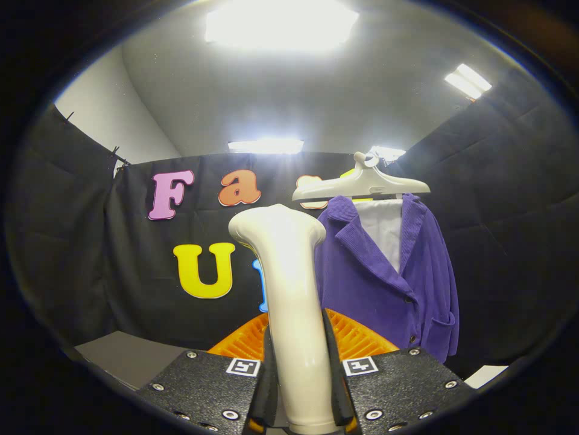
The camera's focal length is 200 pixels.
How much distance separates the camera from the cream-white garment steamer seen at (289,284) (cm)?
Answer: Around 11.3 cm.
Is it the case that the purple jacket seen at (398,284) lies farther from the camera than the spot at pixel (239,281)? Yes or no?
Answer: No.
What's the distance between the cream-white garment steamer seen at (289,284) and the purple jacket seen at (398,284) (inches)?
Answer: Estimated: 12.2 in.
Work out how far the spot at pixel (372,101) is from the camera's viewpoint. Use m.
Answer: Roughly 1.721 m.
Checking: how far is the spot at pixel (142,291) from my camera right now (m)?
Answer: About 0.685 m.
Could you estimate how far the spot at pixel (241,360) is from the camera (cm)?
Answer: 6.1 cm, roughly.
